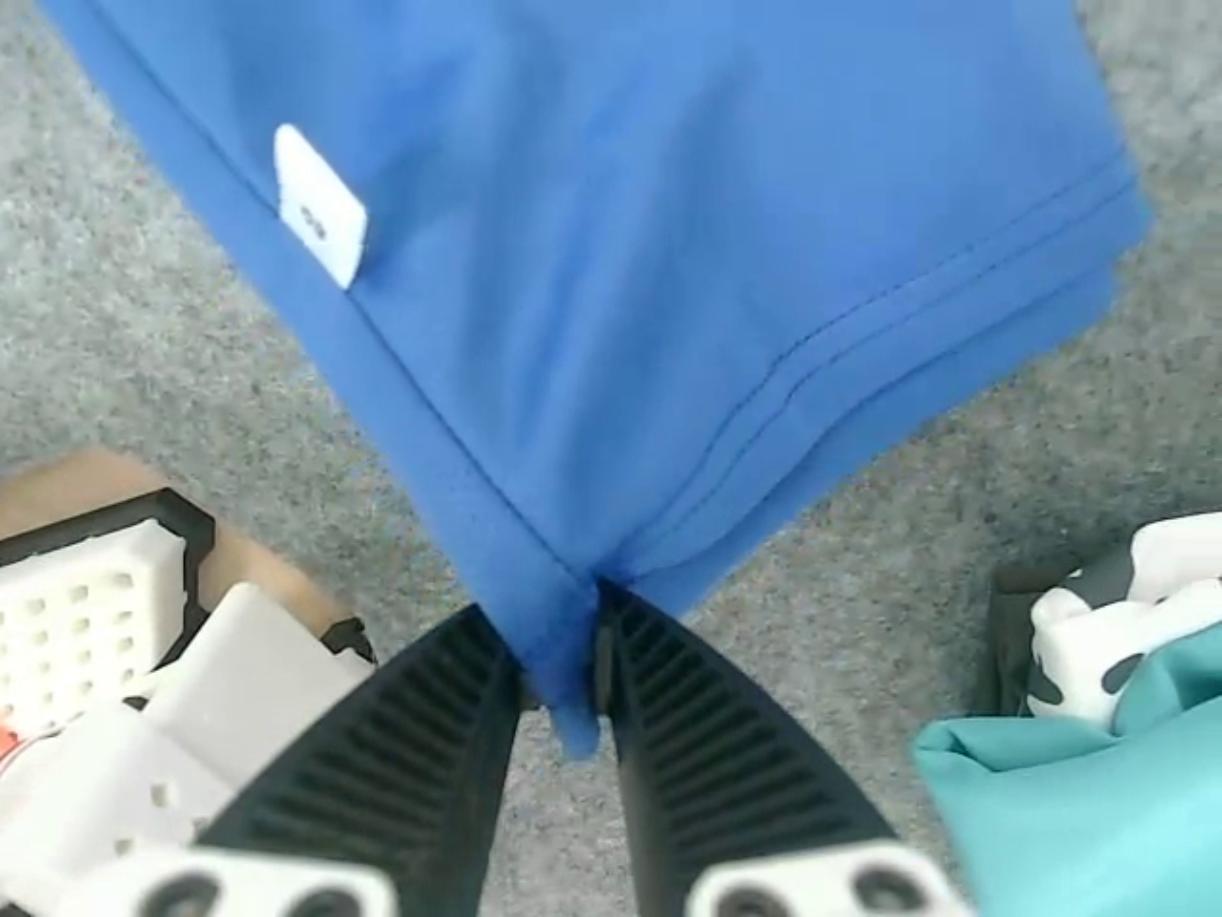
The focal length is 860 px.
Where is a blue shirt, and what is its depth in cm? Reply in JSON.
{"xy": [629, 266], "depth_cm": 15.2}
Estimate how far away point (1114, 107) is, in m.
0.166
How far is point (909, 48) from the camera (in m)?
0.149
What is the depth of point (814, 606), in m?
0.215
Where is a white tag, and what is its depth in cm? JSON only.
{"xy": [319, 205], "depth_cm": 14.1}
